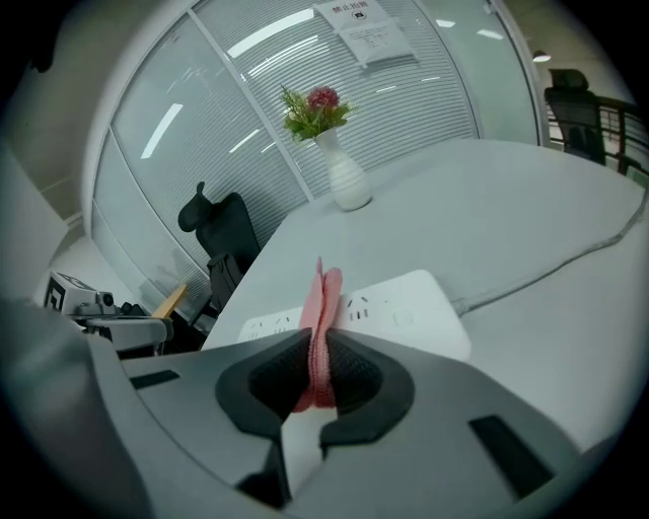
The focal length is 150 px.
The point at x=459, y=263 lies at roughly 0.130 meters from the camera.
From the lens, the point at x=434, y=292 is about 0.101 meters away.
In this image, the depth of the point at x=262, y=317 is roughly 0.181 meters.
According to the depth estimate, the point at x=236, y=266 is 0.722 meters from the camera.
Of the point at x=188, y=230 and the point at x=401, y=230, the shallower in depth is the point at x=401, y=230.
